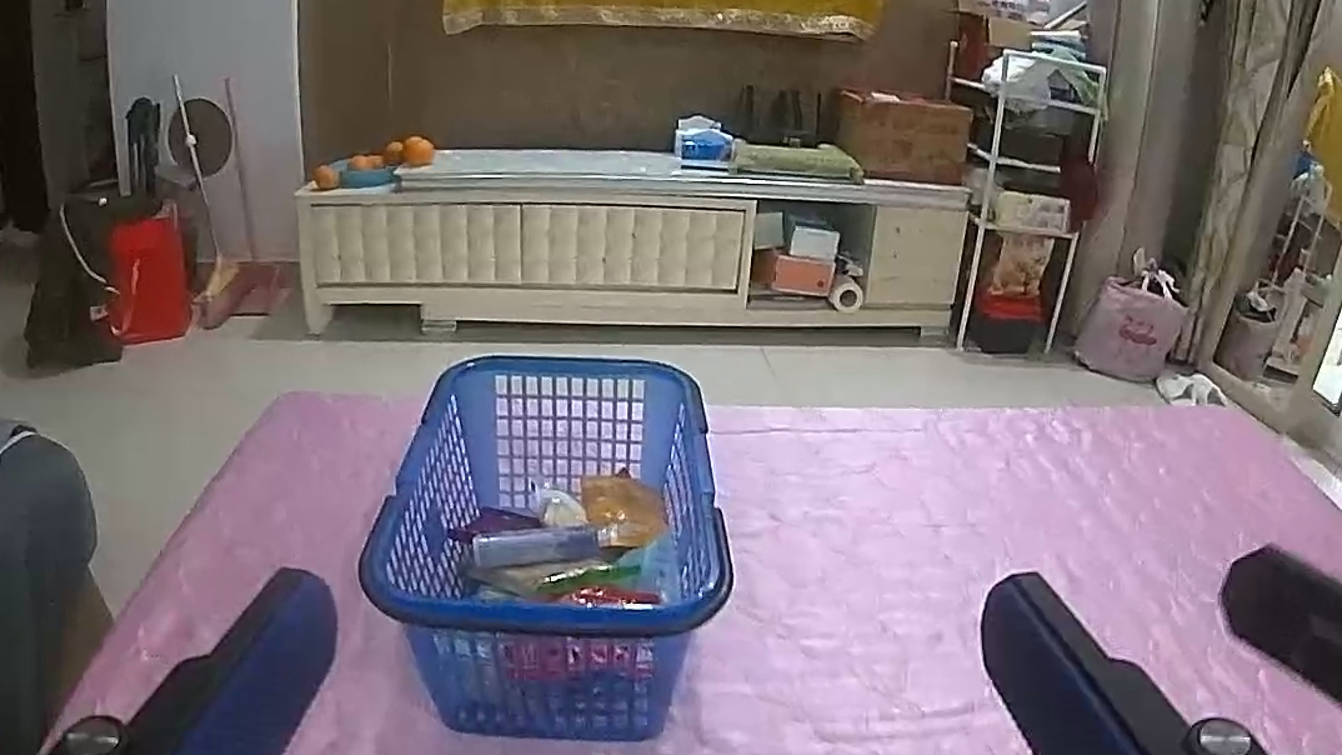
**How far does the blue basket at pixel column 506, row 426 lie from the point of view of this shot? Reply in plain English.**
It's roughly 56.2 cm from the lens.

**how wide the blue basket at pixel column 506, row 426 is? Reply in plain English.**
I'd say 18.1 cm.

